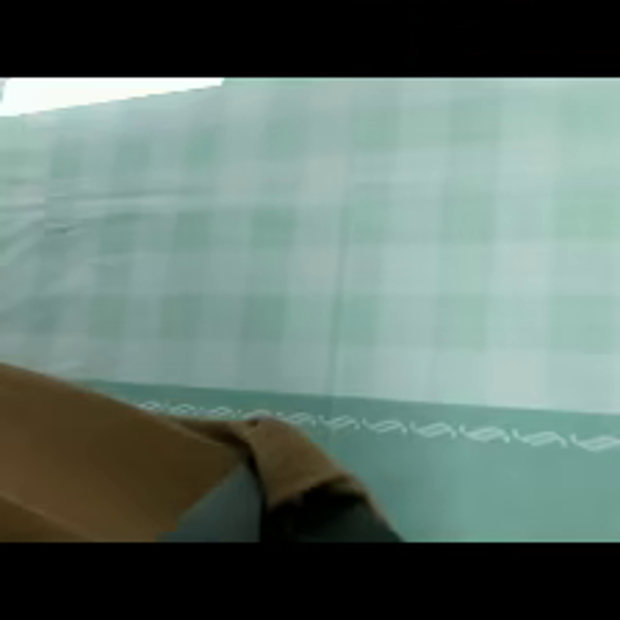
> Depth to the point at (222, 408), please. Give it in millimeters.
Approx. 530mm.
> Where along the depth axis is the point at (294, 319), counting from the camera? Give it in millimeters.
Approx. 517mm.
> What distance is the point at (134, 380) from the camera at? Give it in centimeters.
Approx. 56.9cm.
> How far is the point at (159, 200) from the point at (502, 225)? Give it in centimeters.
Approx. 30.2cm.
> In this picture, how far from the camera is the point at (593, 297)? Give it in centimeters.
Approx. 43.3cm.
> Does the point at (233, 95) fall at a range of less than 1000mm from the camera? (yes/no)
Yes.
